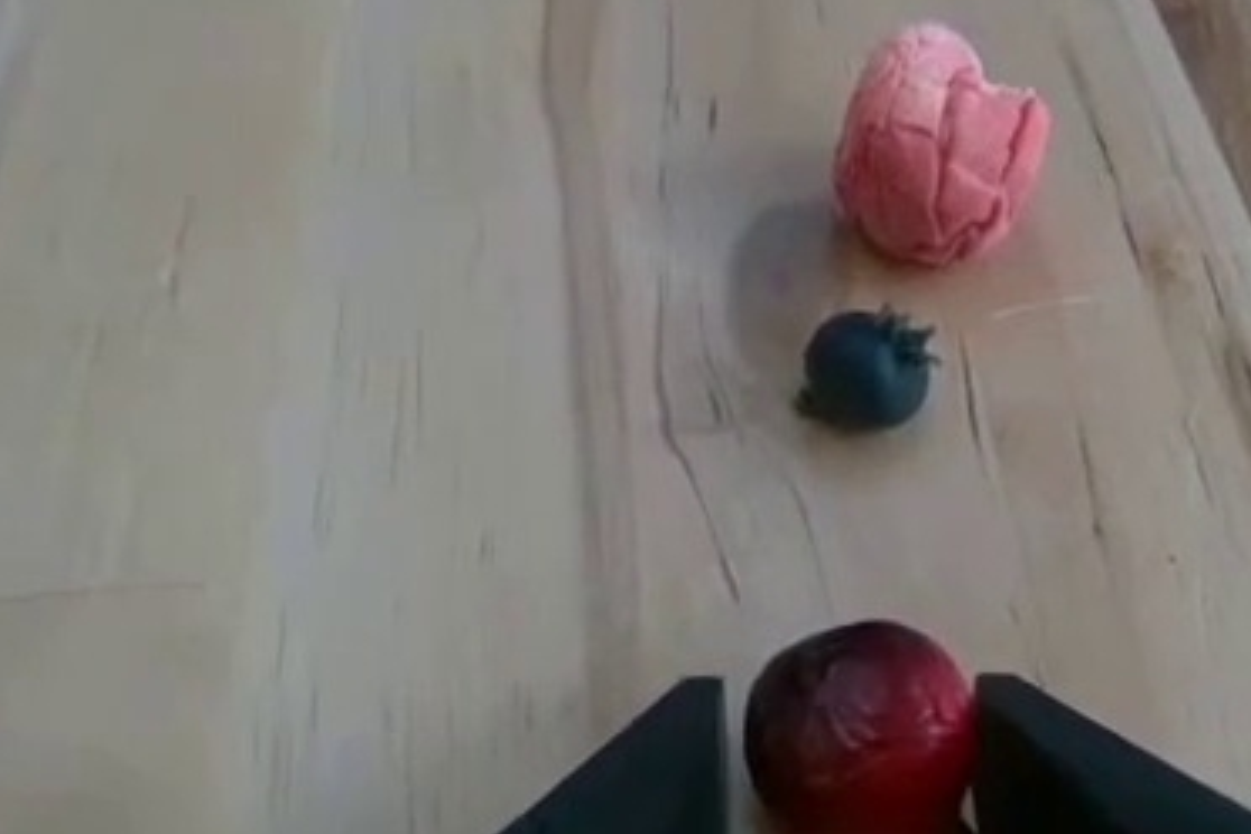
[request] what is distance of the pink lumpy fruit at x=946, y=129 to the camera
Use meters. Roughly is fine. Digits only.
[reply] 0.13
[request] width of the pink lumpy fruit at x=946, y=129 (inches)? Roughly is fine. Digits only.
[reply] 1
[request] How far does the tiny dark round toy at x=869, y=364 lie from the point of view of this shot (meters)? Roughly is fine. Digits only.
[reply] 0.13
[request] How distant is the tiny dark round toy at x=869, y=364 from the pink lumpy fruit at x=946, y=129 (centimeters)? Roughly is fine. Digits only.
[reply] 3
